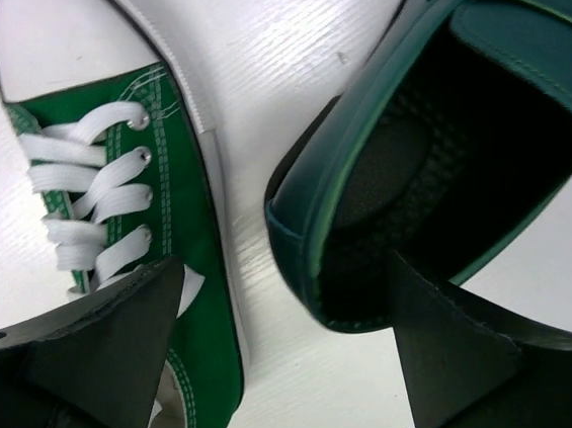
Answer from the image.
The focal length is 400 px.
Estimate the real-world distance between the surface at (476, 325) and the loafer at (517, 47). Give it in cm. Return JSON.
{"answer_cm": 10.0}
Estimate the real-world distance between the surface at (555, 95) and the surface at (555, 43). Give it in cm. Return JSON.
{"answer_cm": 2.1}
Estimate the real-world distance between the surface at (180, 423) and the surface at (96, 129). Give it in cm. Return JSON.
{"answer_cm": 14.7}
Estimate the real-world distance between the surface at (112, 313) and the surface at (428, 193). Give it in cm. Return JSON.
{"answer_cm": 15.5}
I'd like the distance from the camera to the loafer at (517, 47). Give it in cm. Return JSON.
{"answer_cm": 12.8}
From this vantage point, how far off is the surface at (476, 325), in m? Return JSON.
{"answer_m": 0.078}
